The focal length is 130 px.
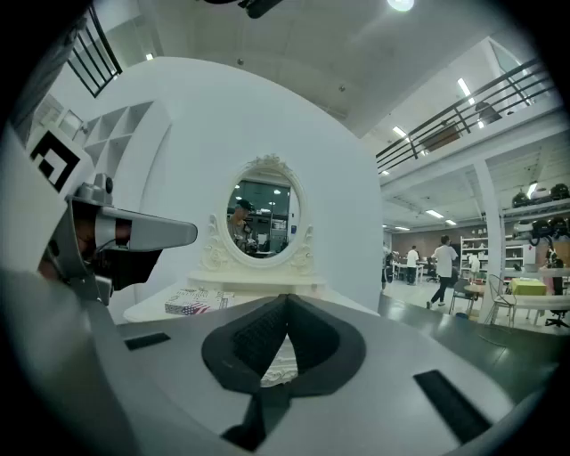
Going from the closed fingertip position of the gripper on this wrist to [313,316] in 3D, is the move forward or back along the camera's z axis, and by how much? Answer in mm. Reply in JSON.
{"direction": "back", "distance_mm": 32}

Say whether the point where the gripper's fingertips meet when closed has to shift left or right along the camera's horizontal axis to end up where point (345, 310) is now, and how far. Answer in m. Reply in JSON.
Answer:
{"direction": "right", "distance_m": 0.046}

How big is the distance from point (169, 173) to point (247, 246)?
2.140 feet

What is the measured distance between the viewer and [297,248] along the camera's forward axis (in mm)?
797

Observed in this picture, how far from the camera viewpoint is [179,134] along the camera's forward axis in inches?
24.97

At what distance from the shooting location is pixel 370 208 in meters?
1.052

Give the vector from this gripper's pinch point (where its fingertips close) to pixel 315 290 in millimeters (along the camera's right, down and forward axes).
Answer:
(161, 289, 575)

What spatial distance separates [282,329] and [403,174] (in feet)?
12.231

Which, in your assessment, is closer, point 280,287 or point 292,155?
point 280,287

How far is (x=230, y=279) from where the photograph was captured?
61.9cm

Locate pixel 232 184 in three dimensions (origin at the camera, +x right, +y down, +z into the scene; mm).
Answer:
(-326, -254, 737)

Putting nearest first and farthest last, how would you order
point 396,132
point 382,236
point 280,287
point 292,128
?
point 280,287 < point 292,128 < point 382,236 < point 396,132

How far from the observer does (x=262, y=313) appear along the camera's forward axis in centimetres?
7.6

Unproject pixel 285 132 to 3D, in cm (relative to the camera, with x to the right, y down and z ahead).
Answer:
(-1.4, -71.4, 87.6)

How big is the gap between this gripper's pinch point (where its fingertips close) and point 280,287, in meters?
0.592

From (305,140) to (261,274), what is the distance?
1.009 metres

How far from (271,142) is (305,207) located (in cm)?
51.3

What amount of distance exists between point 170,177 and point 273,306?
928mm

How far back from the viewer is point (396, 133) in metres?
3.074

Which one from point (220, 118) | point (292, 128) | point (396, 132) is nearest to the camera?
point (220, 118)

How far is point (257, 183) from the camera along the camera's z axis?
0.823m

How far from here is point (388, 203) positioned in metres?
3.457

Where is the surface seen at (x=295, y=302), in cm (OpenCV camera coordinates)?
(0.6, 5.7, 9.4)

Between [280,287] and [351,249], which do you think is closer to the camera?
[280,287]

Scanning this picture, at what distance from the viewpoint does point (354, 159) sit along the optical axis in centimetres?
106.7

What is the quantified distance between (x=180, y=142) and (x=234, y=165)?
41.3cm

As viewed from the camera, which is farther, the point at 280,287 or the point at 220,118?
the point at 220,118
